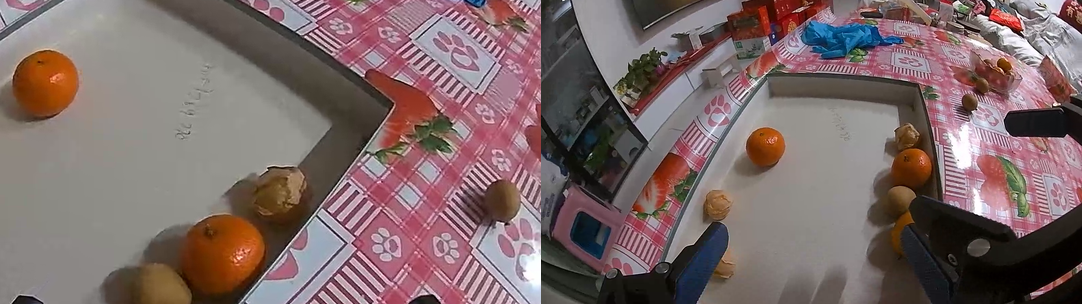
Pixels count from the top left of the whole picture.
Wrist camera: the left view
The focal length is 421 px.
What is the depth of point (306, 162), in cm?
23.3
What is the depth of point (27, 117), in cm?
23.2
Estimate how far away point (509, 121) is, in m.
0.27
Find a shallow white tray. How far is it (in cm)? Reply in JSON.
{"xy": [254, 35], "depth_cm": 25.7}
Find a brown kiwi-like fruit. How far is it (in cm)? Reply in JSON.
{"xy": [161, 292], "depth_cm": 16.9}
